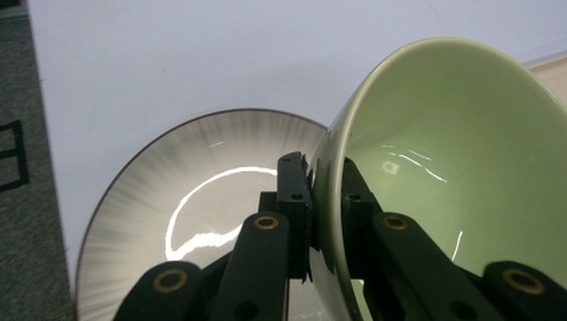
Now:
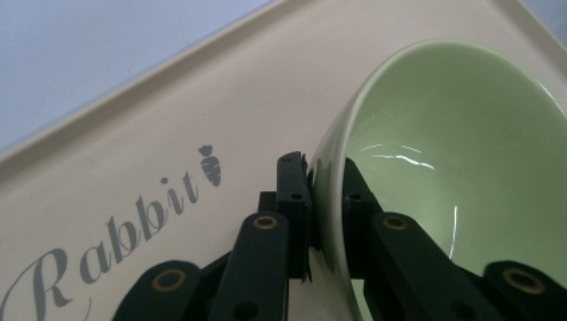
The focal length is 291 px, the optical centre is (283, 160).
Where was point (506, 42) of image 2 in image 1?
out of view
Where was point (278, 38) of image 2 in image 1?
[538, 77]
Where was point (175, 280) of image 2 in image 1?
on the gripper
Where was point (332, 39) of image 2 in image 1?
out of view
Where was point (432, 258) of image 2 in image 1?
on the gripper
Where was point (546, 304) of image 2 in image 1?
on the gripper
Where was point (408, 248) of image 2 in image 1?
on the gripper
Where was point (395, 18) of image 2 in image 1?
out of view
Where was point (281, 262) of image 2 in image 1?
on the gripper
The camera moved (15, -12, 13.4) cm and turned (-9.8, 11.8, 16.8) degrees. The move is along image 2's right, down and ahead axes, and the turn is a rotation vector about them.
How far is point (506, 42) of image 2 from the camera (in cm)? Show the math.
Same point in image 1: out of view, so can't triangulate
Estimated depth ~ 21.8 cm
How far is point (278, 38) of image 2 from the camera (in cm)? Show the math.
Same point in image 1: (538, 77)
Lens distortion: small
Corrected for the turn = (538, 77) rotated by (9.8, -11.8, -16.8) degrees = (425, -24)
Parallax in x = 425 - 278 = 147 px
Pixels from centre = 425 - 283 = 142 px
Depth = (focal length * move right - pixels from centre * move ahead) / parallax = (291 * 15 - 142 * 13.4) / 147 = (4365 - 1902.8) / 147 = 2462.2 / 147 = 16.7 cm
